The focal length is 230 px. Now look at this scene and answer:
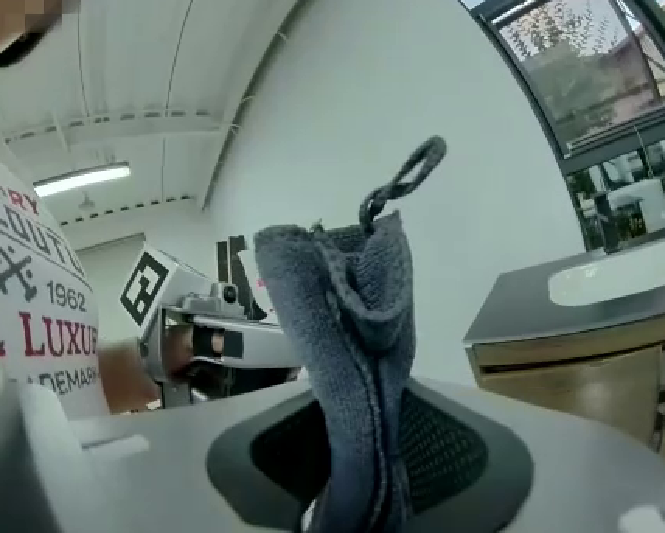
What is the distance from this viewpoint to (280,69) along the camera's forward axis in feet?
5.068

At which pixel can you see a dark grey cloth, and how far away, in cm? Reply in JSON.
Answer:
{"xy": [350, 334], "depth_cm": 7.5}

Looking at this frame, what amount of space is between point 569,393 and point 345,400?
0.576 m

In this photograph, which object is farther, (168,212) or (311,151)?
(168,212)

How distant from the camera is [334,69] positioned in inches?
47.63

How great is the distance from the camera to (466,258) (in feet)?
3.042

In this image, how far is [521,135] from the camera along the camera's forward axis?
0.653m

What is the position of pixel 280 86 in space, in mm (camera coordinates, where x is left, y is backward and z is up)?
(462, -1601, 1415)

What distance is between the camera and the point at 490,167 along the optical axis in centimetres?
75.4

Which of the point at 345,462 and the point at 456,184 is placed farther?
the point at 456,184

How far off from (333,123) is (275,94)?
752 mm

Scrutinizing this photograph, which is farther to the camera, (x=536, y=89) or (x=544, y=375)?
(x=536, y=89)

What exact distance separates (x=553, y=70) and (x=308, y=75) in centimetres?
147.7

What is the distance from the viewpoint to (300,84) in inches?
56.98

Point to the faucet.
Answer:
(608,230)

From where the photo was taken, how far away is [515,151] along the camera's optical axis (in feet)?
2.228

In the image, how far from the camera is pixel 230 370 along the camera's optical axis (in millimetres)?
233

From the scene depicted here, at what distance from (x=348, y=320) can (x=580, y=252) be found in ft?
3.162

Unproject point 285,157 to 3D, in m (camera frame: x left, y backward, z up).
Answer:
(0.398, -1.798, 0.865)
